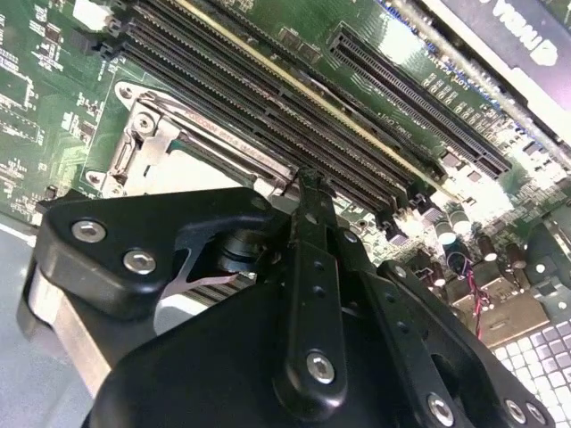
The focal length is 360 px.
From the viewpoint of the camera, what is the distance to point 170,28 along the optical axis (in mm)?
127

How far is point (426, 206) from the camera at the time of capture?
151 millimetres

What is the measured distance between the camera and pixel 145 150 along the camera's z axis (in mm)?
159

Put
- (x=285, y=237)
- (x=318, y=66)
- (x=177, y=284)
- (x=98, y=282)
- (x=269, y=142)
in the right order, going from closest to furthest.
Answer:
(x=98, y=282) < (x=177, y=284) < (x=285, y=237) < (x=318, y=66) < (x=269, y=142)

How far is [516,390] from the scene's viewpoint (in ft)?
0.27

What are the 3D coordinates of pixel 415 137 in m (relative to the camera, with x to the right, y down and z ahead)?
(0.055, -0.031, 0.148)

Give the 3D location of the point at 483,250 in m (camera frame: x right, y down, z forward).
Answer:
(0.099, 0.019, 0.175)

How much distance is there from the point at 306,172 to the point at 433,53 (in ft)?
0.22

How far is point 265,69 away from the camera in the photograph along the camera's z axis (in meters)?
0.14

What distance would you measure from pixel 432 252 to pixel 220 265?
5.10 inches

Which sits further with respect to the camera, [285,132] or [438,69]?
[285,132]

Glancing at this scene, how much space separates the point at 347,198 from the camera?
6.64 inches

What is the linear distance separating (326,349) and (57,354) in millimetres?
59

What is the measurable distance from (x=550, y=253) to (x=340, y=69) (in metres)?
0.14

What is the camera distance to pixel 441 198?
150 mm

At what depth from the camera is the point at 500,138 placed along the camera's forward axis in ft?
0.47

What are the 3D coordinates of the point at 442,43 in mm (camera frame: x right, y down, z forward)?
(28, -30, 63)

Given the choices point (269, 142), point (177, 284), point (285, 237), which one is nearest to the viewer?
point (177, 284)

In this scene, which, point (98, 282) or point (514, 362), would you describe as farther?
point (514, 362)

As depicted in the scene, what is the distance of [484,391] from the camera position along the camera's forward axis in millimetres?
80

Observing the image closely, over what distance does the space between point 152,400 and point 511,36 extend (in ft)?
0.27

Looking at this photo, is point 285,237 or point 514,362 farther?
point 514,362
